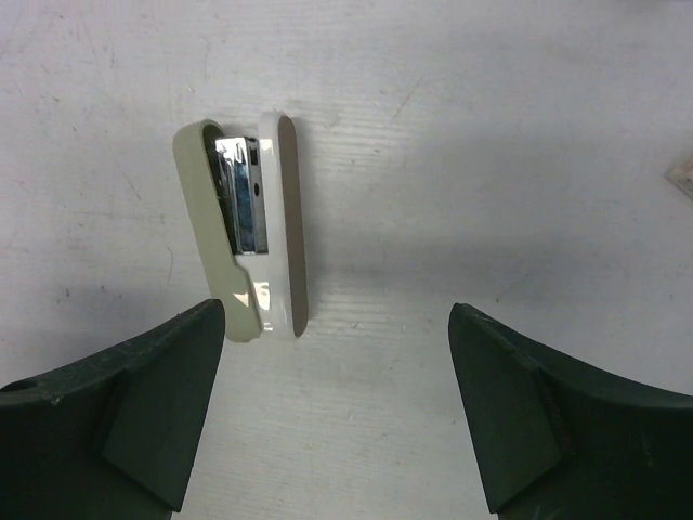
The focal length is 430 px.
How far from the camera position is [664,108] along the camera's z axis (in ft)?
0.576

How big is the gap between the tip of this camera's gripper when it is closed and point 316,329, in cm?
7.6

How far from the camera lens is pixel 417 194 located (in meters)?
0.199

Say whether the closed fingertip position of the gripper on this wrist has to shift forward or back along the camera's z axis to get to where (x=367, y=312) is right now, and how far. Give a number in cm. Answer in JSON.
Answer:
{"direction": "forward", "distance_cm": 6.6}

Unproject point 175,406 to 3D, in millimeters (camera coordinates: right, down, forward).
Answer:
(-42, 37, 106)

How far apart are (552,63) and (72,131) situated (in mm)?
234

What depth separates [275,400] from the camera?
235 millimetres

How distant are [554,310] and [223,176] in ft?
0.543

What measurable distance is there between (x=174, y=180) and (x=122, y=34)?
0.240ft

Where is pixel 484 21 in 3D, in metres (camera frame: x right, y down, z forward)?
(0.060, -0.101, 0.179)

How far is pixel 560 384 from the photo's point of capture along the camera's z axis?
7.7 centimetres

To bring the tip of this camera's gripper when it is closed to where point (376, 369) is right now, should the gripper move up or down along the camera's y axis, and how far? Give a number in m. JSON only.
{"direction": "down", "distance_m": 0.039}

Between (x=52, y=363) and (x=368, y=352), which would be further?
(x=52, y=363)

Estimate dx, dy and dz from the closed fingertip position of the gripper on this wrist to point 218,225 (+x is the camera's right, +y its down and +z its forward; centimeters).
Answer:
(-5.3, -3.3, 4.1)

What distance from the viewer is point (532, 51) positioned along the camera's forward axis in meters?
0.179

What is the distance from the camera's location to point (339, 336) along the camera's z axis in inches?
8.70

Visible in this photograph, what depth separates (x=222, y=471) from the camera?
0.826 feet

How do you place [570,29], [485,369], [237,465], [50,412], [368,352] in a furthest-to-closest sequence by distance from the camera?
1. [237,465]
2. [368,352]
3. [570,29]
4. [485,369]
5. [50,412]

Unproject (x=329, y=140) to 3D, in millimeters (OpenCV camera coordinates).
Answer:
(-7, -55, 200)

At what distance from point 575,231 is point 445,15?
0.111 meters

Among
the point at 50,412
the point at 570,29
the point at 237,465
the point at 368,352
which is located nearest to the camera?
the point at 50,412

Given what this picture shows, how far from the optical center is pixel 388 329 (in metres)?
0.216

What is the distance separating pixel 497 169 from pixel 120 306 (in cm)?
21.1

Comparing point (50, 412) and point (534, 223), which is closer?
point (50, 412)

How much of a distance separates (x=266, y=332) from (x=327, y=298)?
36mm

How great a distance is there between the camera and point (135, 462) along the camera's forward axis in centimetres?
8.6

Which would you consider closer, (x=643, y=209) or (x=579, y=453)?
(x=579, y=453)
